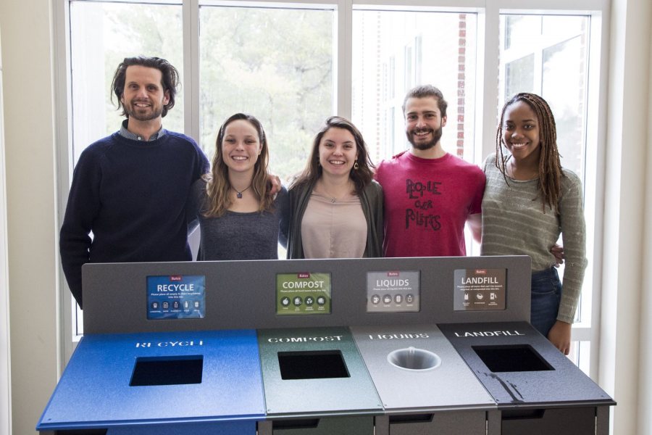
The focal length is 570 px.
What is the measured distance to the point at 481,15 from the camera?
2938mm

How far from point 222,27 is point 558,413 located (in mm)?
2314

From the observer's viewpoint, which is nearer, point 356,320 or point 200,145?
point 356,320

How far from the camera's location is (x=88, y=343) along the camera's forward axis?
139cm

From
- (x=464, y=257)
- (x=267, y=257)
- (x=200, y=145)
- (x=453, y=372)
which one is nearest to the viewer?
(x=453, y=372)

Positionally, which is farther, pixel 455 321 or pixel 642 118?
pixel 642 118

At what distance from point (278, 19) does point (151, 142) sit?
98cm

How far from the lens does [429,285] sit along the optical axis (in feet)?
5.07

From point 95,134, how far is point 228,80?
2.30 feet

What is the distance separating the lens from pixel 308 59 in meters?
2.89

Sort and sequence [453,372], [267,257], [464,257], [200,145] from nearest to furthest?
[453,372], [464,257], [267,257], [200,145]

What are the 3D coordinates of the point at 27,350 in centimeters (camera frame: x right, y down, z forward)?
(-136, 61, 261)

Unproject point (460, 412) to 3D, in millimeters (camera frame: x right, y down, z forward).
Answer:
(276, 399, 1173)

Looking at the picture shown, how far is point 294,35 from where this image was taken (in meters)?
2.87

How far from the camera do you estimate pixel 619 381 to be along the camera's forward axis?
9.48 ft

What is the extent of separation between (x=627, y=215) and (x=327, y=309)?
202 centimetres

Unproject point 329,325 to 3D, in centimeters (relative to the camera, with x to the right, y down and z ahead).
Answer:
(1, 29, 152)

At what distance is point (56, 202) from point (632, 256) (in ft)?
9.14

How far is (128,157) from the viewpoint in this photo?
2.27 m

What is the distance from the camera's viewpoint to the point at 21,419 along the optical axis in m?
2.63

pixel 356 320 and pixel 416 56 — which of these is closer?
pixel 356 320

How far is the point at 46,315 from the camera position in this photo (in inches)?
103

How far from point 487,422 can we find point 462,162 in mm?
1489
